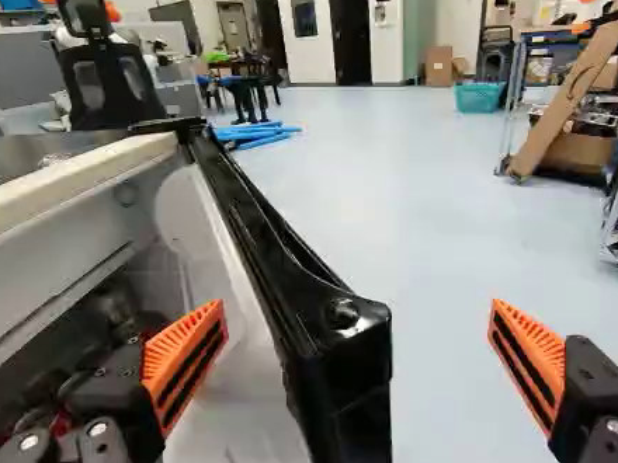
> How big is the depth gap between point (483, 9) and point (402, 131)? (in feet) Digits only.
5.9
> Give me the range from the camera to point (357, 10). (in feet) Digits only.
20.5
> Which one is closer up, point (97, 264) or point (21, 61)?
point (97, 264)
